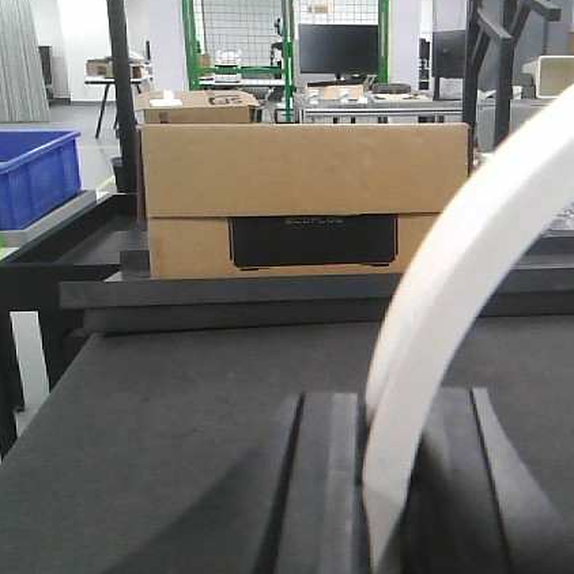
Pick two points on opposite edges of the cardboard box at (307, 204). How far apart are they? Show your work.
Real size ≈ 22.1 cm
Opposite edges: (307, 125), (307, 274)
Apparent size = 274 - 125 = 149 px
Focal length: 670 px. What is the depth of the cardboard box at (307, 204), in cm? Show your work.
Distance = focal length × real size / apparent size = 670 × 22.1 / 149 = 99.4 cm
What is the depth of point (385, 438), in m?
0.08
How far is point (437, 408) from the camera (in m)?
0.10
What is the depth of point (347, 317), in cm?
101.3
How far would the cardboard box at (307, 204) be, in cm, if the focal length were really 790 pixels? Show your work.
Distance = focal length × real size / apparent size = 790 × 22.1 / 149 = 117.2 cm
